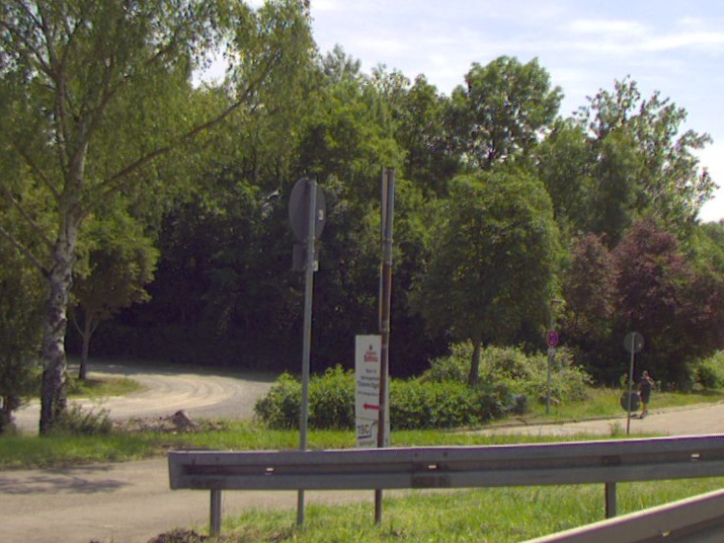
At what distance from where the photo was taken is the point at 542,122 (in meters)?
62.8

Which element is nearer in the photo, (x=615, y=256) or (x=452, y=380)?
(x=452, y=380)

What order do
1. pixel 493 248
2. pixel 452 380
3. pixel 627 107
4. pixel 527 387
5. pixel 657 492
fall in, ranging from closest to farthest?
pixel 657 492, pixel 452 380, pixel 493 248, pixel 527 387, pixel 627 107

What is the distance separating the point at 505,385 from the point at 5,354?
17.6 m

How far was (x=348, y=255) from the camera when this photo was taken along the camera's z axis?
4909cm

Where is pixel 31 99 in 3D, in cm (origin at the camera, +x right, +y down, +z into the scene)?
(-580, -291, 1681)

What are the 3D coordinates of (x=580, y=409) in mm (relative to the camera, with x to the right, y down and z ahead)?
(8384, 5178, 39120)

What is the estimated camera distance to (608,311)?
52576 mm

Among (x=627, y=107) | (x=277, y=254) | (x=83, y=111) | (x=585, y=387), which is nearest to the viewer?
(x=83, y=111)

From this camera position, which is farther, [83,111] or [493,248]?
[493,248]

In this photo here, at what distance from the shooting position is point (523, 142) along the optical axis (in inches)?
2510

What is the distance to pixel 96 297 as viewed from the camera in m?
39.5

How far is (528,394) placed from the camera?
129ft

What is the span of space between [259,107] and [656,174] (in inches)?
2415

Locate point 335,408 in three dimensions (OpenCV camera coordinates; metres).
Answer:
(-0.83, 3.95, 29.42)

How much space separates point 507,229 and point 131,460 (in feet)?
75.6

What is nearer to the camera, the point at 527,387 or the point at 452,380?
the point at 452,380

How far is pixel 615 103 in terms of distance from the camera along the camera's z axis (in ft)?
253

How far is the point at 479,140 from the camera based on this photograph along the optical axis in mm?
66156

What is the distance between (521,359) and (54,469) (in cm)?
3061

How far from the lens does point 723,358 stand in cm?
6631

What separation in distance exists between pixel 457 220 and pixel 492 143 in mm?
25678

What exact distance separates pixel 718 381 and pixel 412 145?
22859 millimetres
